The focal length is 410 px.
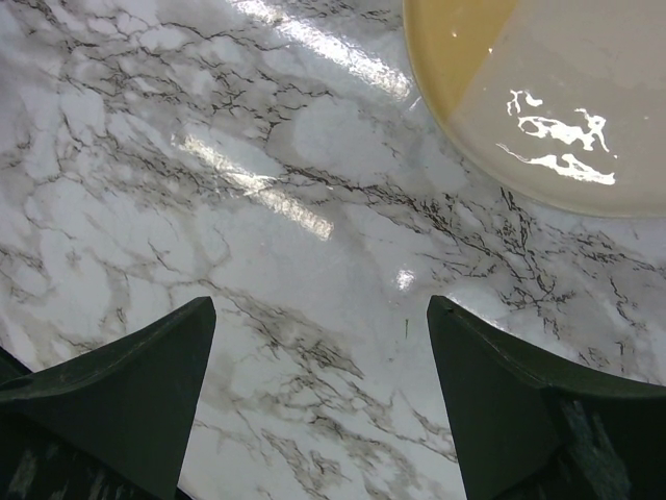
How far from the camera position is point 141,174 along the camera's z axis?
29.2cm

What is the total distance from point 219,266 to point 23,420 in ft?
0.769

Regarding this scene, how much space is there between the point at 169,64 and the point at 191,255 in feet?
0.424

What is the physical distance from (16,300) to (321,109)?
33.6cm

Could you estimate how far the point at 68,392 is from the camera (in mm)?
70

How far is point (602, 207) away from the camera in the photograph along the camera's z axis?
7.91 inches

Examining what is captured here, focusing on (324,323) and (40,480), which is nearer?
(40,480)

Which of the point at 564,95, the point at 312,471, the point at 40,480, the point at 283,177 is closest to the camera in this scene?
the point at 40,480

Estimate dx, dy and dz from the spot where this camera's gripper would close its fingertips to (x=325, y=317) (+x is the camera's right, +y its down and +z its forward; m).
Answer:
(-0.001, 0.024, 0.126)

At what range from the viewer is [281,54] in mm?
241

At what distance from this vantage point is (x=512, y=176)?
0.207 metres

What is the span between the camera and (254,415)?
12.41 inches

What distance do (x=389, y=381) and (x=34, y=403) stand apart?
9.22 inches

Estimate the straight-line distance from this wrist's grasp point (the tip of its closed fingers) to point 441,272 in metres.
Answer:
0.117

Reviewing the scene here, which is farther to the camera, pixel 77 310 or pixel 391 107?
pixel 77 310

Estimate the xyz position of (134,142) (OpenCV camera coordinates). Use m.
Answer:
(-0.142, -0.078, 0.287)

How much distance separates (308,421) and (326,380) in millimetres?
39

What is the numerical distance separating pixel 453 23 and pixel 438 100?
0.038m

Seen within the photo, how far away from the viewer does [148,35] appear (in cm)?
26.4

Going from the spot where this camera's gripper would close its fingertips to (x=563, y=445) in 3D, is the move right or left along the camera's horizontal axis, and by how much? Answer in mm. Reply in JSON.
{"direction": "right", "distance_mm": 40}

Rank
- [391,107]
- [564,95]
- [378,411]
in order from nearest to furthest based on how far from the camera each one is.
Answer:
[564,95]
[391,107]
[378,411]

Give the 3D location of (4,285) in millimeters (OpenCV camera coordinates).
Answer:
(-303, 31, 369)

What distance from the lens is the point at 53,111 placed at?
303 mm

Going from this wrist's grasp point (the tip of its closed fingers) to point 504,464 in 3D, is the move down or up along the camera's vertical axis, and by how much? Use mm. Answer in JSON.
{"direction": "down", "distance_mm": 24}

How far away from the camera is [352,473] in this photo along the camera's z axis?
0.986 feet

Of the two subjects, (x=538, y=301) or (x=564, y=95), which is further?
(x=538, y=301)

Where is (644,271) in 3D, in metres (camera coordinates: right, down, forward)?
(0.162, 0.010, 0.211)
